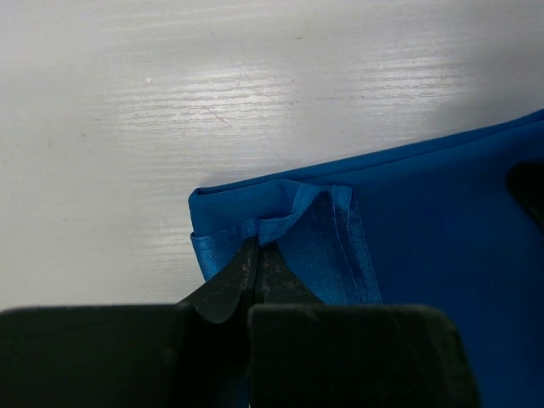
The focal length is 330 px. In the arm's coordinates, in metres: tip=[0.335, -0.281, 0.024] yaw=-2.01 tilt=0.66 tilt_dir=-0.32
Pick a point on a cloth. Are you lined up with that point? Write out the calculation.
Cloth: pixel (418, 223)
Where the gripper would land, going straight down: (264, 238)
Offset right in the image ~ 0.070 m
Offset up in the image ~ 0.009 m
Image right, in the arm's axes = (cos(yaw), sin(yaw)) = (cos(-2.01), sin(-2.01)) = (-0.425, -0.905)
Image up, in the arm's axes = (-sin(yaw), cos(yaw)) = (0.905, -0.425)
Move = offset right * image right + offset up * image up = 0.070 * (-0.425, -0.905) + 0.009 * (0.905, -0.425) = (-0.022, -0.067) m
Goal = tip + move = (0.335, -0.281) + (-0.022, -0.067) = (0.313, -0.348) m
Length of the move = sqrt((-0.022)**2 + (-0.067)**2) = 0.071 m
Lined up (within 0.02 m)? 0.071 >= 0.02, so no
